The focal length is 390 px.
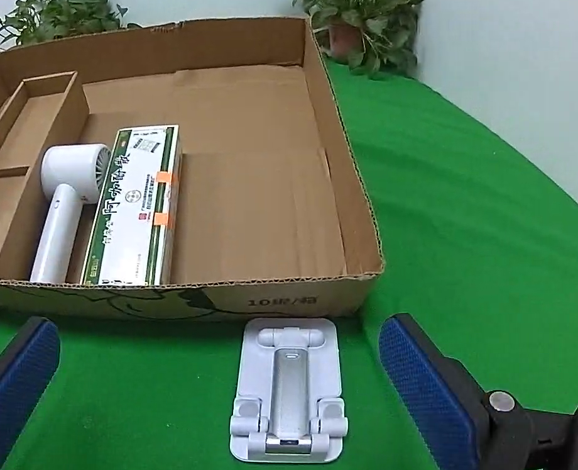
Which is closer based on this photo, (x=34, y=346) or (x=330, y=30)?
(x=34, y=346)

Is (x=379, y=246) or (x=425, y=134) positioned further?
(x=425, y=134)

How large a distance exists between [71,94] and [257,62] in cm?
23.9

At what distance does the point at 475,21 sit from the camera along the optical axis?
25.21 inches

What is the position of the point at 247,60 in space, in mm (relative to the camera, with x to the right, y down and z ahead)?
(-49, -226, 464)

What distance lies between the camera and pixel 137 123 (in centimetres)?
40.3

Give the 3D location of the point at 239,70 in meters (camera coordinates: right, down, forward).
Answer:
(-0.059, -0.211, 0.464)

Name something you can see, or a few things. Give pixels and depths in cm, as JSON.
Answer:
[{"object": "open cardboard box", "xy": [348, 172], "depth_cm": 30.5}, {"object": "white hair dryer", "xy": [63, 198], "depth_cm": 29.2}, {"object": "green-and-white carton", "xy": [136, 204], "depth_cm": 29.5}, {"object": "white folding phone stand", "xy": [286, 390], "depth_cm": 21.8}]

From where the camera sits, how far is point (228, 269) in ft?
1.010

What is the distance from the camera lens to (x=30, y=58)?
40.5 centimetres

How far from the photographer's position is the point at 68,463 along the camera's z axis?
18.0cm

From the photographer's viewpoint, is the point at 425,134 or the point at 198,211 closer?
the point at 198,211

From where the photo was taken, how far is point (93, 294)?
0.754 feet

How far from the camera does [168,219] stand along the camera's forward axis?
296 millimetres

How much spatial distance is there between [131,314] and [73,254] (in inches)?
3.43

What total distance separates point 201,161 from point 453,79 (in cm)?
69.2

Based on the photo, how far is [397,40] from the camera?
92.5 cm

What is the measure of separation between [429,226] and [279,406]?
259mm
